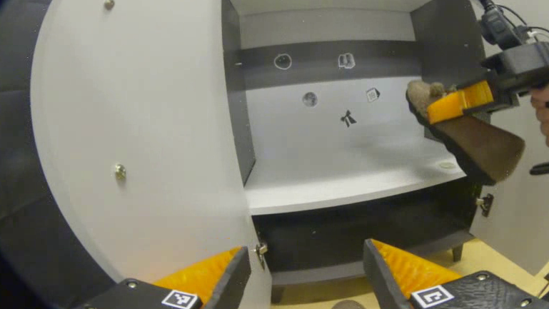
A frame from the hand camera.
<question>Depth of the spot at pixel (328, 276) from the viewer?
(a) 373 millimeters
(b) 219 millimeters</question>
<answer>a</answer>
<question>What's the depth of the spot at pixel (365, 93) in this frame?
(a) 536 millimeters
(b) 1810 millimeters
(c) 1206 millimeters
(d) 804 millimeters</question>
<answer>a</answer>
<question>I want to know how far the spot at pixel (433, 39) is from the spot at pixel (303, 272).
(a) 713 millimeters
(b) 350 millimeters</question>
<answer>a</answer>
